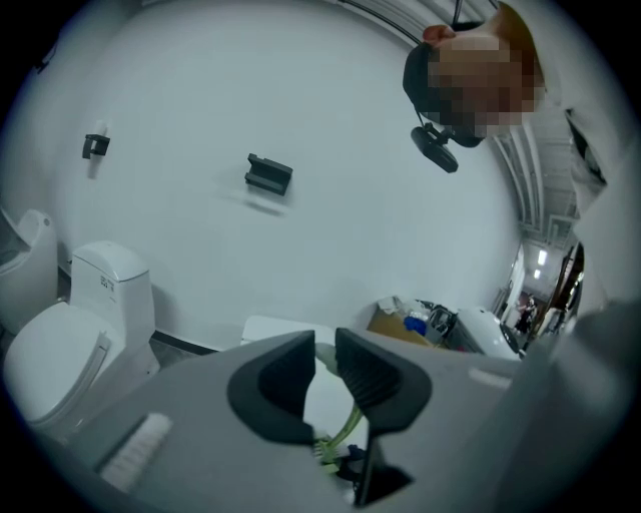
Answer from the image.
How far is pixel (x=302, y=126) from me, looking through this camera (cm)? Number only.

53.0

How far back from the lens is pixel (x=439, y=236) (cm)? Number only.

85.8

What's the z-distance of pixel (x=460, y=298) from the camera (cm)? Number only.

114.9

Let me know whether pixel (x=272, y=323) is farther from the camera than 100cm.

No.

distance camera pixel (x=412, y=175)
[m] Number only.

0.700

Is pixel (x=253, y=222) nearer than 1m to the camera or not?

Yes.

